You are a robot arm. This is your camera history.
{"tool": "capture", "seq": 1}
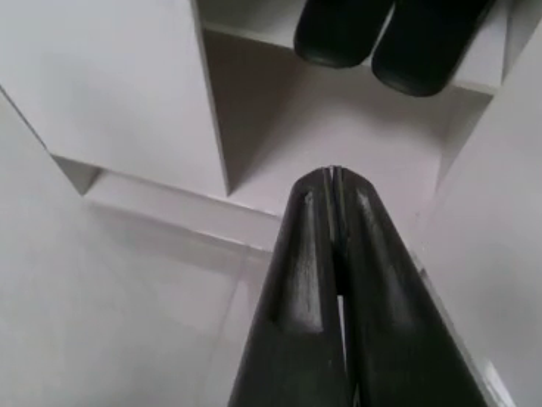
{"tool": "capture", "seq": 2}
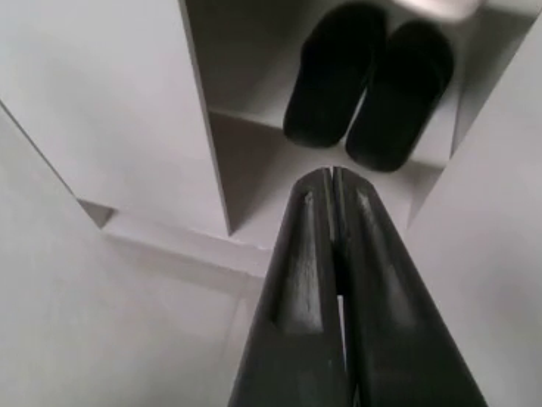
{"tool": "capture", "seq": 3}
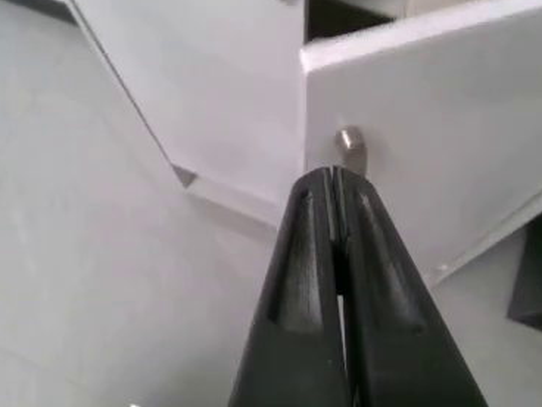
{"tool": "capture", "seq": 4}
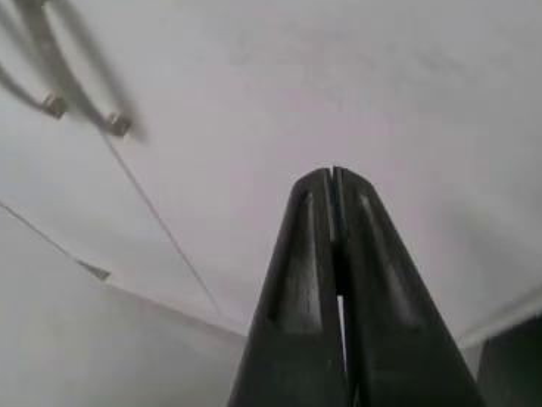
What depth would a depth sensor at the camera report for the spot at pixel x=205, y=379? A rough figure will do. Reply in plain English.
The depth of the spot at pixel x=205, y=379 is 870 mm.
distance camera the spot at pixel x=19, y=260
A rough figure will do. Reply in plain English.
From where the picture was taken, the spot at pixel x=19, y=260 is about 960 mm away.
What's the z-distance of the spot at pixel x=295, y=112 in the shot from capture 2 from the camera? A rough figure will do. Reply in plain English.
From where the picture was taken, the spot at pixel x=295, y=112 in the shot from capture 2 is about 578 mm away.
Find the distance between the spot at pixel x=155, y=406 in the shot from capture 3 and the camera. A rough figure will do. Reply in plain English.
The estimated depth of the spot at pixel x=155, y=406 in the shot from capture 3 from the camera is 965 mm.
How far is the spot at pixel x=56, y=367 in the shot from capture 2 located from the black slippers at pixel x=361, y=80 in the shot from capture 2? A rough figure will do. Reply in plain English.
In the real scene, the spot at pixel x=56, y=367 in the shot from capture 2 and the black slippers at pixel x=361, y=80 in the shot from capture 2 are separated by 717 mm, point to point.
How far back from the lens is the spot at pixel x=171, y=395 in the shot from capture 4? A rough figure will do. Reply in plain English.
The photo places the spot at pixel x=171, y=395 in the shot from capture 4 at a depth of 857 mm.
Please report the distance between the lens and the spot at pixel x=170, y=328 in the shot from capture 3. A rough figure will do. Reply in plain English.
In camera coordinates, the spot at pixel x=170, y=328 in the shot from capture 3 has a depth of 992 mm.
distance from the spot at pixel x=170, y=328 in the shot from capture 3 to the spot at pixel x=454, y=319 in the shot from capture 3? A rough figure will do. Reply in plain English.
The direct distance between the spot at pixel x=170, y=328 in the shot from capture 3 and the spot at pixel x=454, y=319 in the shot from capture 3 works out to 572 mm.
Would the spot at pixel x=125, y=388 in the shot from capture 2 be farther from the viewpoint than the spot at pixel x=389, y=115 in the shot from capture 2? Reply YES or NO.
YES
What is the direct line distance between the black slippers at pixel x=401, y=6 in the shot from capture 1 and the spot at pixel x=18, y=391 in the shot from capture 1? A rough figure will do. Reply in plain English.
The estimated distance from the spot at pixel x=18, y=391 in the shot from capture 1 to the black slippers at pixel x=401, y=6 in the shot from capture 1 is 757 mm.
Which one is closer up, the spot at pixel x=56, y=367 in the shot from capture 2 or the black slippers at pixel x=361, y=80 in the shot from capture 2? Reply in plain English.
Looking at the spot at pixel x=56, y=367 in the shot from capture 2 and the black slippers at pixel x=361, y=80 in the shot from capture 2, what sits nearer the lens is the black slippers at pixel x=361, y=80 in the shot from capture 2.
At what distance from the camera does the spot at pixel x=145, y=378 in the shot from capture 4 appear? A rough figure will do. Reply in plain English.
In camera coordinates, the spot at pixel x=145, y=378 in the shot from capture 4 has a depth of 876 mm.
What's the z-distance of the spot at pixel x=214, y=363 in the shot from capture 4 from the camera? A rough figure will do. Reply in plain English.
The distance from the camera to the spot at pixel x=214, y=363 in the shot from capture 4 comes out to 882 mm.
